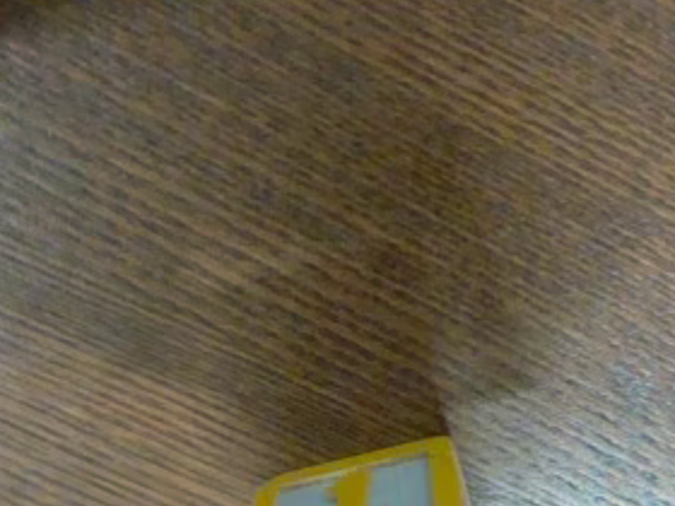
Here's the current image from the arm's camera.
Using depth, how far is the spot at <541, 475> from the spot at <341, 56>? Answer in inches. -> 2.7 inches.
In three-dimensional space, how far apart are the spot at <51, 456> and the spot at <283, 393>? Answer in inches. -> 1.5 inches.
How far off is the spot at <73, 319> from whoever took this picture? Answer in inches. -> 4.7 inches.
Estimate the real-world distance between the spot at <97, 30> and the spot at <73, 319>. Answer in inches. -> 1.6 inches.
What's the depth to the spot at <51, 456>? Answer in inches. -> 4.8 inches.
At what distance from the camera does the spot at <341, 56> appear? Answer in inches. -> 4.3 inches.
